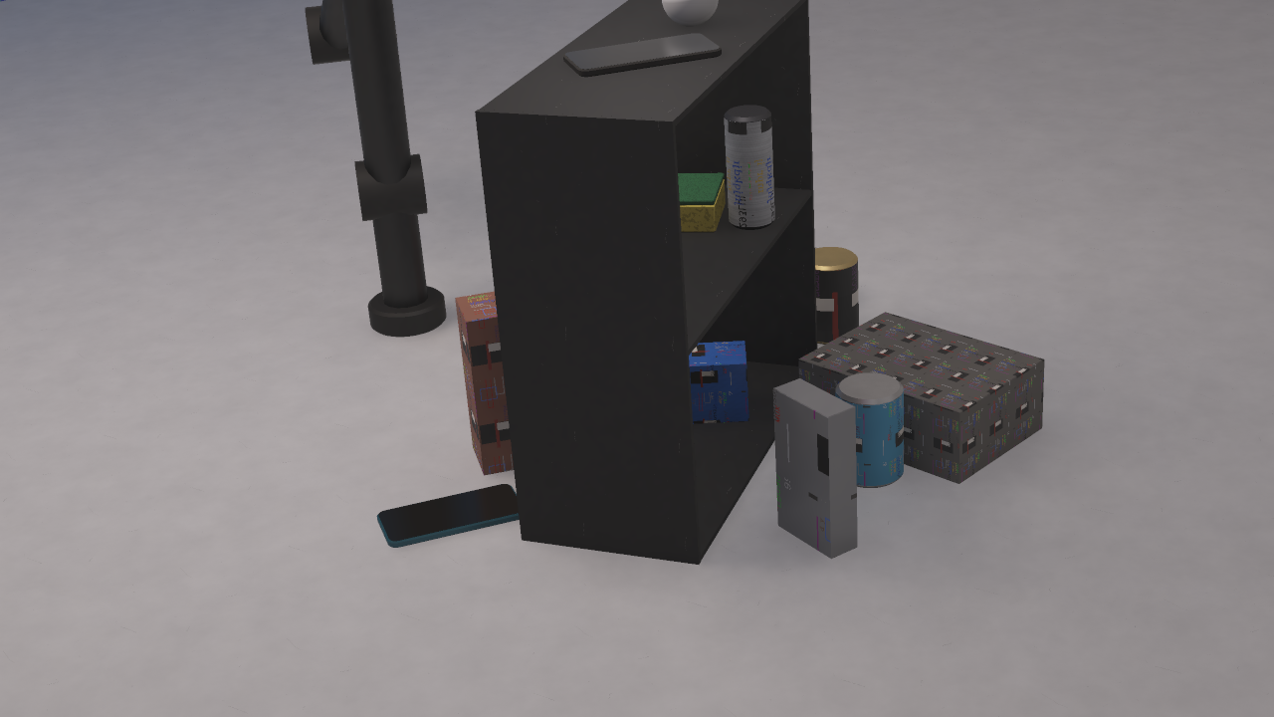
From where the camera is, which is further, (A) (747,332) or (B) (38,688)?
(A) (747,332)

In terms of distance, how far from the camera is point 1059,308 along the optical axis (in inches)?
94.43

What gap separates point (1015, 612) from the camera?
5.787ft

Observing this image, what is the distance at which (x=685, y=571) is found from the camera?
1.872 meters

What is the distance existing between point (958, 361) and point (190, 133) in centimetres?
180.2

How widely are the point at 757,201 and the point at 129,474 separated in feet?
2.657

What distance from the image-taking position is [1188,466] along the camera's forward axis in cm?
199.8

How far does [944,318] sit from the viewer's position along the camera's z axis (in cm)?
239.4

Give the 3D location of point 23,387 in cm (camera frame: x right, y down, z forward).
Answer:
(-81.0, 3.9, 238.8)

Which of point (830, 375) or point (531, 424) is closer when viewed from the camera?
point (531, 424)

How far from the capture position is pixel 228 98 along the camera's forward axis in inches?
139.55

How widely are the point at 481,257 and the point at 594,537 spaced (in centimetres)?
87.5

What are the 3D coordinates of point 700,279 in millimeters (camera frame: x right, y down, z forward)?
(68, -85, 1943)

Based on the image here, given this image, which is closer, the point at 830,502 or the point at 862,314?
the point at 830,502

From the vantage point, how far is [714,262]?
198.3 cm

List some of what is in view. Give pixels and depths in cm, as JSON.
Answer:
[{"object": "can", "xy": [876, 426], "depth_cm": 196.4}, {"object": "phone", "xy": [641, 55], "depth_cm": 185.5}]

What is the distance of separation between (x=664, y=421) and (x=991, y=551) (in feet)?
1.208

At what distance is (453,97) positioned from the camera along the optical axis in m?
3.450
